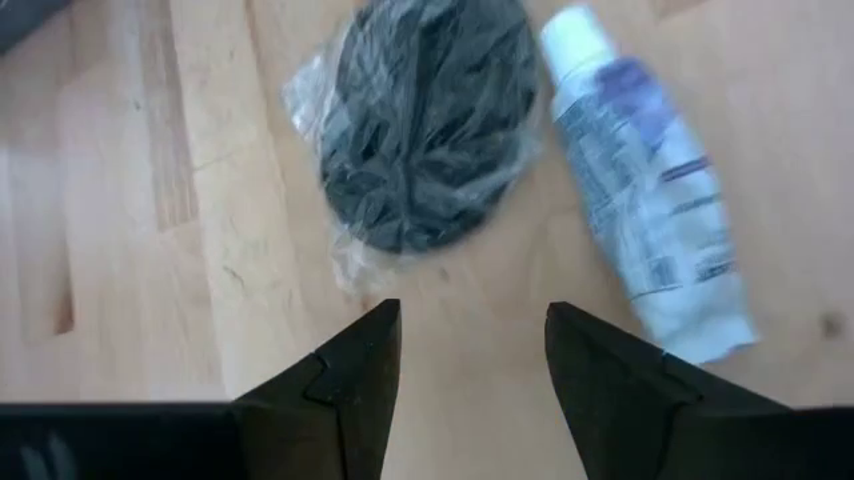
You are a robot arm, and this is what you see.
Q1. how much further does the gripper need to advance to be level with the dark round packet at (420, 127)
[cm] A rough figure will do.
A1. around 5 cm

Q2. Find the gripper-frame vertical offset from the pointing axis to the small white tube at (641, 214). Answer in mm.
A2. up: 23 mm

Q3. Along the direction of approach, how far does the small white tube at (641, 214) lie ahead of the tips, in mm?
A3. around 12 mm

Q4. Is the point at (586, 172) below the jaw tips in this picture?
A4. no

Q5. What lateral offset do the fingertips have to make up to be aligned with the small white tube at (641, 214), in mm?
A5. right: 45 mm

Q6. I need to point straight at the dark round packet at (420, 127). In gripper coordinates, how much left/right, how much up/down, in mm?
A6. left: 13 mm / up: 41 mm

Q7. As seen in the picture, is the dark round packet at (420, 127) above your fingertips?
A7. yes

